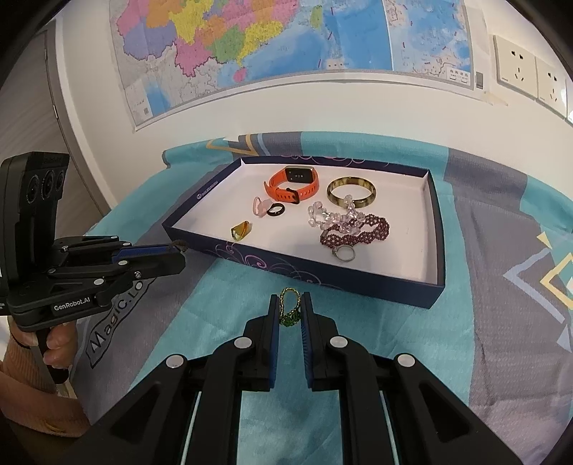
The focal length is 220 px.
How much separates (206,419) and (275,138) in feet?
1.378

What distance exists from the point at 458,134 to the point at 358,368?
1.224 ft

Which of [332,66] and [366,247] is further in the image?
[332,66]

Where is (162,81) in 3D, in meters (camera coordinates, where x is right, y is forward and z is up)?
(-0.329, 0.382, 0.435)

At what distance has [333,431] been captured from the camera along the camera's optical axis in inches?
3.88

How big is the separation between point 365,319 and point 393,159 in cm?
27.2

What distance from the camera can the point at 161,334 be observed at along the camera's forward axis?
0.550 feet

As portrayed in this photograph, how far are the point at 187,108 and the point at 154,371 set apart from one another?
1.869 ft

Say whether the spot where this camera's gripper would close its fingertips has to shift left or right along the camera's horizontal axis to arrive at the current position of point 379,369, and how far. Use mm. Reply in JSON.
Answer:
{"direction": "right", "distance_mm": 33}

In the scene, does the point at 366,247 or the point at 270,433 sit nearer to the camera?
the point at 270,433

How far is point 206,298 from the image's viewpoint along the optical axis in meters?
0.191

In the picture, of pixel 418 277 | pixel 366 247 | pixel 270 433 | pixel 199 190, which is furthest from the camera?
pixel 199 190

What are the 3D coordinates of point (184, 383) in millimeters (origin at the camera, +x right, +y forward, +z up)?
(-37, 61, -49)

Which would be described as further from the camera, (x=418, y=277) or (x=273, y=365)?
(x=418, y=277)

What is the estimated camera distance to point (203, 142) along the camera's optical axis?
46.1 cm

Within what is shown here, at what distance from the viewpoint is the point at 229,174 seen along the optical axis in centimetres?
33.5

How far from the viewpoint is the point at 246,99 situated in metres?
0.360

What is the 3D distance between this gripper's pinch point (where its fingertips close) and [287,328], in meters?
0.040

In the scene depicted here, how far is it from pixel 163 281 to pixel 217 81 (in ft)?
1.346

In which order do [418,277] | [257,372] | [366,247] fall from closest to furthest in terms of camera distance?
1. [257,372]
2. [418,277]
3. [366,247]

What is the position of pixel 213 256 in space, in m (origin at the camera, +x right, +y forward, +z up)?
(-0.081, 0.230, -0.011)

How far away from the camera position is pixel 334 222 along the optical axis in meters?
0.227

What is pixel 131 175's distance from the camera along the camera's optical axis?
772mm

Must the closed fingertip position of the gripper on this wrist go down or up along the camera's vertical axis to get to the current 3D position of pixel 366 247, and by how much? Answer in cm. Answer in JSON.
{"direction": "up", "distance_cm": 3.6}

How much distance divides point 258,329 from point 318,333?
0.086 feet

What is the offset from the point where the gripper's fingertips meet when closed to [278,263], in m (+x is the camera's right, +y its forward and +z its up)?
(-0.009, 0.055, 0.022)

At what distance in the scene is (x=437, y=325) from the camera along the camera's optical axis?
0.132m
